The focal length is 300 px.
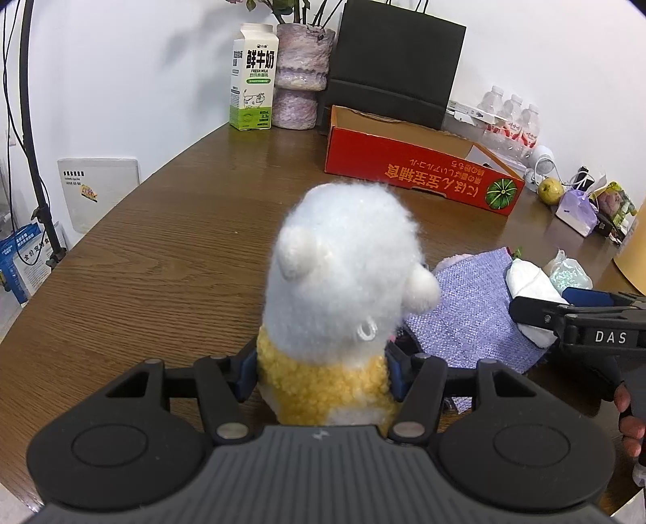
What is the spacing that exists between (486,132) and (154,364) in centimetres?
79.0

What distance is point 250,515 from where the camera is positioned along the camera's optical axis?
35mm

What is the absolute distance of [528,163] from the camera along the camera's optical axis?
0.646m

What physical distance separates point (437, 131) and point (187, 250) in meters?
0.562

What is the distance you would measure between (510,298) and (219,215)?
0.916 feet

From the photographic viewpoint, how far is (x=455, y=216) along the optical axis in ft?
1.285

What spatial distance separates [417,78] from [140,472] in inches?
26.66

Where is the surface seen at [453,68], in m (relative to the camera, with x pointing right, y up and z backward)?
(0.272, 0.415, -0.474)

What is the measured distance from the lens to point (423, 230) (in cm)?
33.8

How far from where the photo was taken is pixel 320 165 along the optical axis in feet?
1.464

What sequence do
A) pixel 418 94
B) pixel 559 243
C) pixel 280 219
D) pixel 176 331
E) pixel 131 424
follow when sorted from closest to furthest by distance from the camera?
1. pixel 131 424
2. pixel 176 331
3. pixel 280 219
4. pixel 559 243
5. pixel 418 94

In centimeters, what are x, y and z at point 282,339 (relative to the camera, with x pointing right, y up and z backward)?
(-1.4, -2.5, -10.4)

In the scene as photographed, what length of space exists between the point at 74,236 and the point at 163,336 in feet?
4.157

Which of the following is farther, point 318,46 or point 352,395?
point 318,46

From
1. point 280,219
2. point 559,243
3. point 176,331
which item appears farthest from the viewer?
point 559,243

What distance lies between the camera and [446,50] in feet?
1.487

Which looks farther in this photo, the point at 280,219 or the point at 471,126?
the point at 471,126

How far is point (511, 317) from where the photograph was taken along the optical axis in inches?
7.15

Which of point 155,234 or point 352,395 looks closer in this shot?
point 352,395

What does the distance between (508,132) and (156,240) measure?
2.570 feet

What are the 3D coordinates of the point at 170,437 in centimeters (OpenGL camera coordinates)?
(-3.3, -3.7, -5.2)

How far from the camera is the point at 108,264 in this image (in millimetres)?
215

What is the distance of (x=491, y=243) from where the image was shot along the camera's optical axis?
349mm
